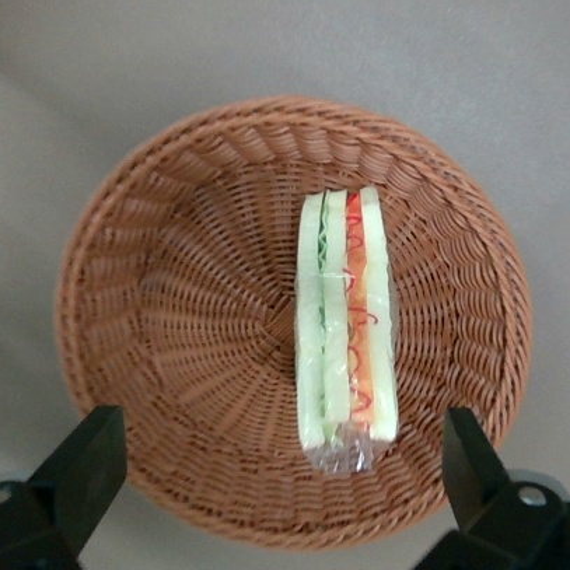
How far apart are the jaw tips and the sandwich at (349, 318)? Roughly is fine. roughly 120 mm
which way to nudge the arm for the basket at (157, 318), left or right left
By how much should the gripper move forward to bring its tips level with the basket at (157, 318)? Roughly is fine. roughly 212 mm
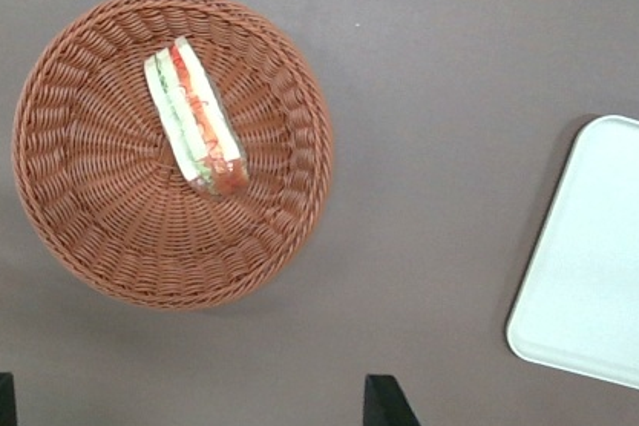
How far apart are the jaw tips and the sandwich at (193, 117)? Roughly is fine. roughly 345 mm
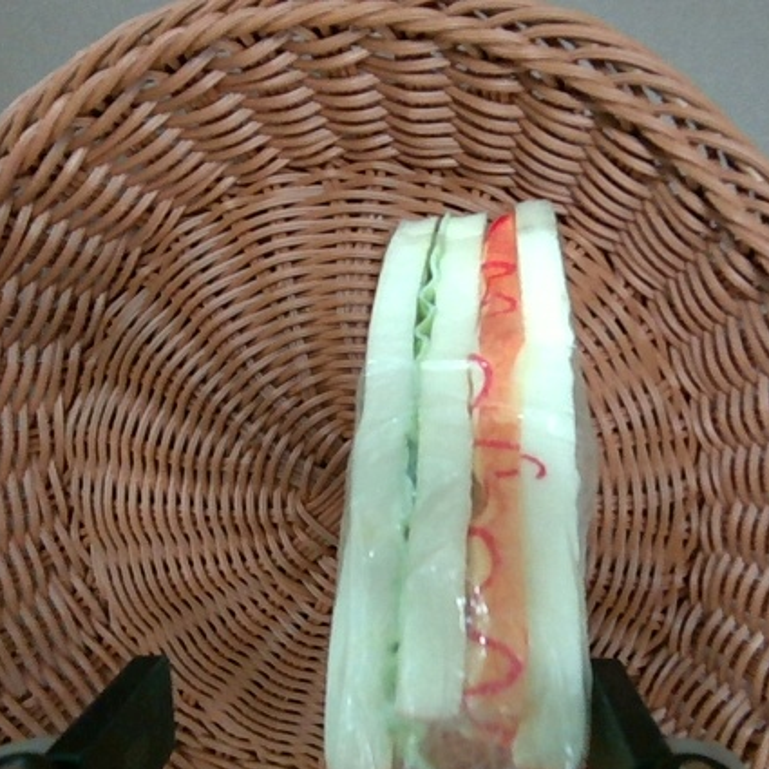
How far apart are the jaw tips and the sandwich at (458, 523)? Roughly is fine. roughly 47 mm
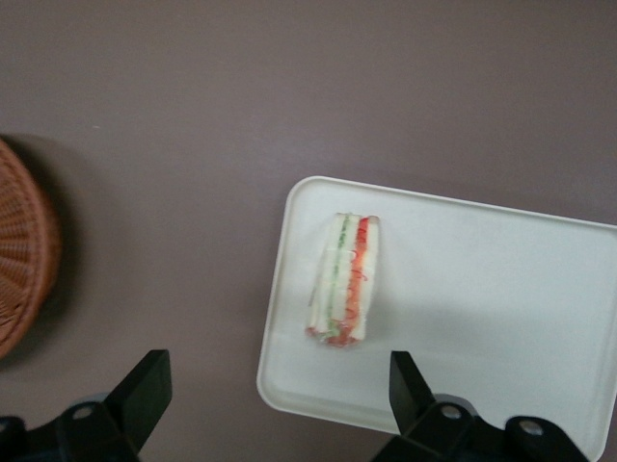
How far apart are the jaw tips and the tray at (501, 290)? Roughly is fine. roughly 324 mm
